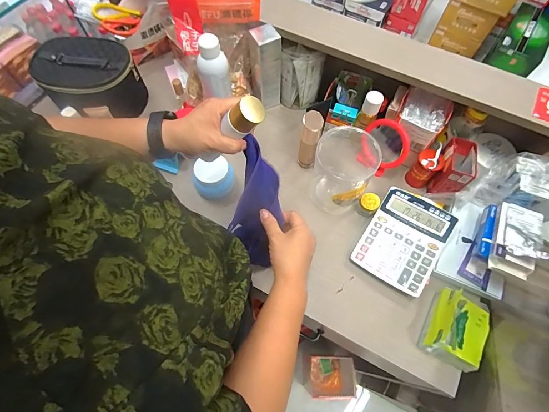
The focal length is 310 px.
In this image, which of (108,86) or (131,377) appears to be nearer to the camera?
(131,377)

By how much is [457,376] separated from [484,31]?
1.97 m

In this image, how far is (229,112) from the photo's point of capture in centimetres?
40.8

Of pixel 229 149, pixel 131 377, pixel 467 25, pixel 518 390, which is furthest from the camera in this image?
pixel 467 25

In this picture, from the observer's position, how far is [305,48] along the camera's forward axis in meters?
0.67

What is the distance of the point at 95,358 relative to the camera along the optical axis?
18.4 cm

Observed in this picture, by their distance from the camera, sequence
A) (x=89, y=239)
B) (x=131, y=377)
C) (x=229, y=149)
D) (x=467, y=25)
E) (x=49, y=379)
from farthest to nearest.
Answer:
(x=467, y=25) > (x=229, y=149) > (x=89, y=239) > (x=131, y=377) > (x=49, y=379)

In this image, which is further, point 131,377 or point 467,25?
point 467,25

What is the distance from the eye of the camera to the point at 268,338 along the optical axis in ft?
1.23

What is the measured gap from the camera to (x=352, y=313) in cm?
57.9

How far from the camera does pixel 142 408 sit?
0.595 feet

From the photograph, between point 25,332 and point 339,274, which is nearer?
point 25,332

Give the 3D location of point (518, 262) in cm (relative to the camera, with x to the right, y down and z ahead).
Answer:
(40.6, 9.4, 51.7)

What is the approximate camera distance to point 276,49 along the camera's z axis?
0.65 meters

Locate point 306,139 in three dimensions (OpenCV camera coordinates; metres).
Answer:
(0.063, -0.132, 0.620)

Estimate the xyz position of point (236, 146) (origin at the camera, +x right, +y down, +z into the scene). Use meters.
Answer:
(-0.052, -0.082, 0.429)

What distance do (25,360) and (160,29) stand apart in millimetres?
835

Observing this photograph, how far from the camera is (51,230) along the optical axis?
0.21 metres

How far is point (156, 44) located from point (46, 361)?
0.85 metres

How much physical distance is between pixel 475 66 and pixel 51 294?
2.377 feet

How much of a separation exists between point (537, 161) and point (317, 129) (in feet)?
1.34

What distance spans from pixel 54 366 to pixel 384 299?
54.2 centimetres

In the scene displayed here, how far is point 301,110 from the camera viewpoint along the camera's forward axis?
2.526 feet
